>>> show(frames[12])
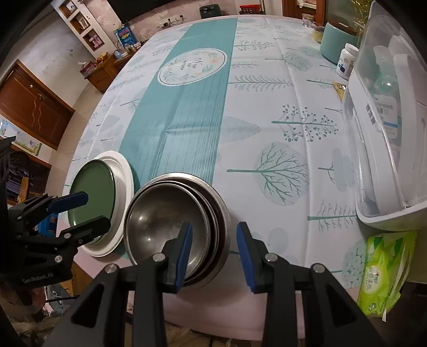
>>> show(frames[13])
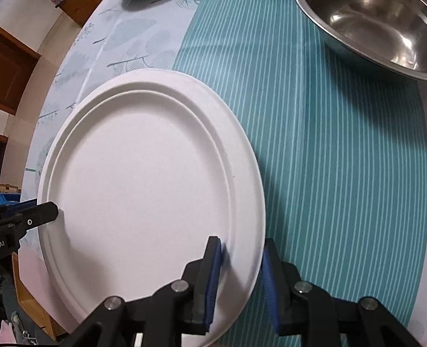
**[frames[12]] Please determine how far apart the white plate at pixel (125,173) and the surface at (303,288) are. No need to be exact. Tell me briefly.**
About 30 centimetres.

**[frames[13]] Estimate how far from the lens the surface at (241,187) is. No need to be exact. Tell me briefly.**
12 centimetres from the camera.

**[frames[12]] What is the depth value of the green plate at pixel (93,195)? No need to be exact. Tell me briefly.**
The green plate at pixel (93,195) sits about 27 centimetres away.

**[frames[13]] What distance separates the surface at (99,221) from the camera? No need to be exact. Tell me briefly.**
It's roughly 16 centimetres from the lens.

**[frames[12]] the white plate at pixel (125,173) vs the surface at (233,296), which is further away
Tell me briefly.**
That's the white plate at pixel (125,173).

